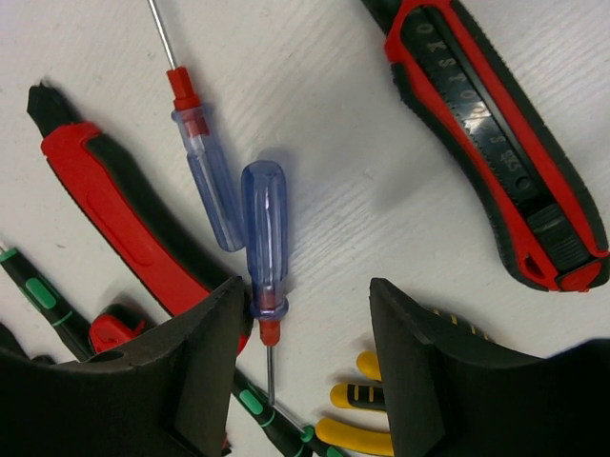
Query: When passing the red-and-black cutter at x=452, y=78 over to the blue screwdriver at x=263, y=180, does the object travel rightward in the photo? Answer in JSON.
Result: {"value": "no"}
Query: If a crop box centered on the blue screwdriver at x=263, y=180 were slid until it was centered on the black-green screwdriver at x=71, y=326, would it slide right or left? Answer in JSON.
Result: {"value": "left"}
Query: Pulling the black-green screwdriver at x=71, y=326 to centre it in the picture: is the leading edge its right or left side? Answer in JSON.
Result: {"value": "right"}
Query: Hooking the red-and-black cutter at x=452, y=78 and towing it leftward across the picture would take it which way, away from the centre or toward the centre? Answer in JSON.
Result: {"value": "toward the centre"}
